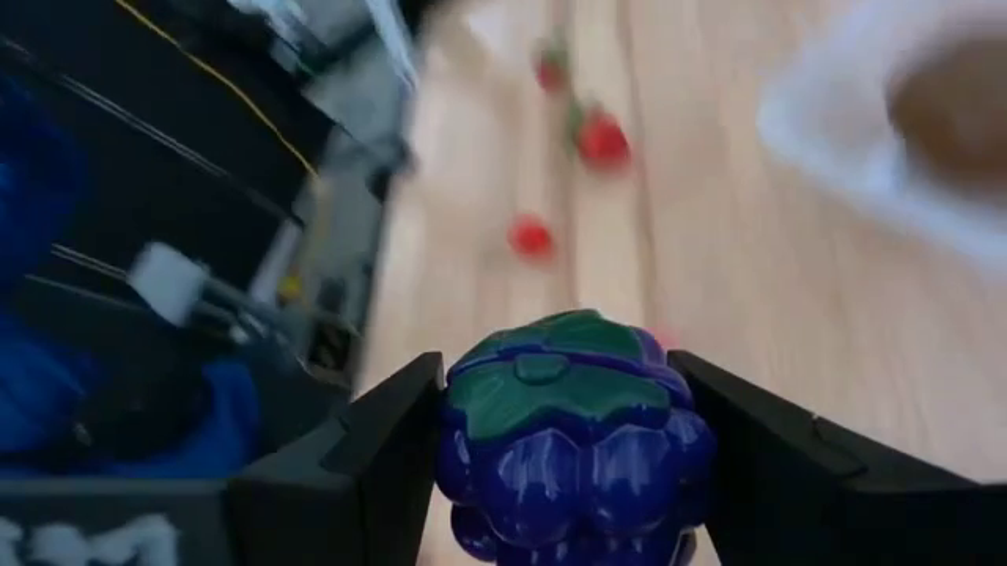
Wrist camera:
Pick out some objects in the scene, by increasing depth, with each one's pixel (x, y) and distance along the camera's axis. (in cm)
white plastic container: [826, 115], 25.9 cm
red toy strawberry: [600, 142], 31.4 cm
red toy strawberry: [529, 236], 32.0 cm
red toy strawberry: [551, 65], 38.8 cm

